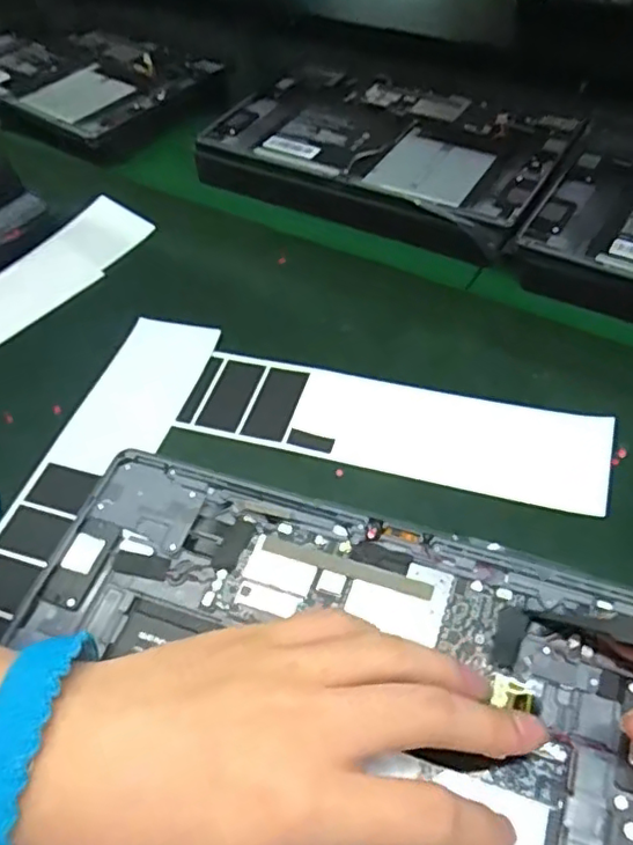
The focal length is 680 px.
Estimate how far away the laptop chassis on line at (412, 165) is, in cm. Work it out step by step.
Endpoints: (206, 128), (540, 203)
Actual size: about 25.9 cm
Size in the image = sqrt((540 - 206)^2 + (203 - 128)^2) = 342 px
Depth = focal length * actual size / size in the image = 680 * 25.9 / 342 = 51.5 cm
